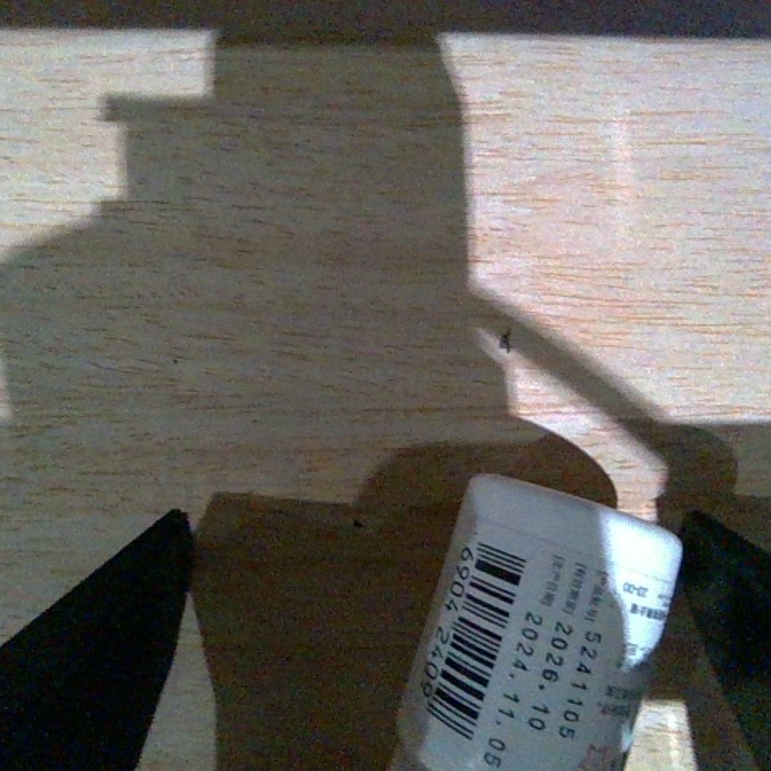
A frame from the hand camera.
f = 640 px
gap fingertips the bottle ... 26 millimeters
